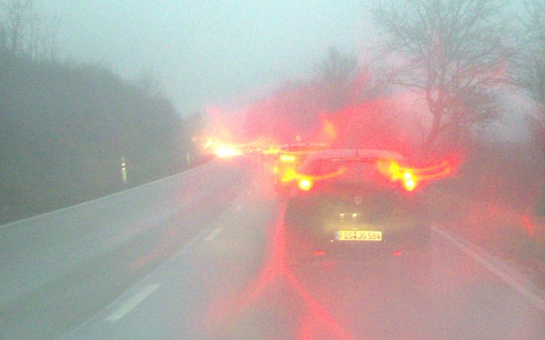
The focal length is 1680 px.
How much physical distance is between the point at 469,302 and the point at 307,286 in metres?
1.71

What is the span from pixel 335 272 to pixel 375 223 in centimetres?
66

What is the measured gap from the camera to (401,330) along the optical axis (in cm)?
1767

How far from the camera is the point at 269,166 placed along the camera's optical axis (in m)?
46.2

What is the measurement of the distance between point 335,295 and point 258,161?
1128 inches

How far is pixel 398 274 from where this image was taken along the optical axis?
1766 cm

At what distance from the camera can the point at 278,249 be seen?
1773 cm

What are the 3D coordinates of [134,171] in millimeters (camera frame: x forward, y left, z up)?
(61706, 5048, -57)

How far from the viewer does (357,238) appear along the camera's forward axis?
58.1ft

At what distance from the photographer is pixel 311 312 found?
58.0 ft

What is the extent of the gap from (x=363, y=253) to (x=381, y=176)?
0.84 meters

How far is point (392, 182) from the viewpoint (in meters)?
17.7

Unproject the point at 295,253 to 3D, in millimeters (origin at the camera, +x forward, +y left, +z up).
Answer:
(17682, -244, -873)

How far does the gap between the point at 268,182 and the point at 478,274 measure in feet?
94.2

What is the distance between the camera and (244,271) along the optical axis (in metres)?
17.7

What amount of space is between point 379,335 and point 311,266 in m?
1.01

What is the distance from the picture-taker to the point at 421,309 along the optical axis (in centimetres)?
1762

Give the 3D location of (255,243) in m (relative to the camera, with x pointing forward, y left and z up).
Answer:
(17.73, 0.18, -0.78)
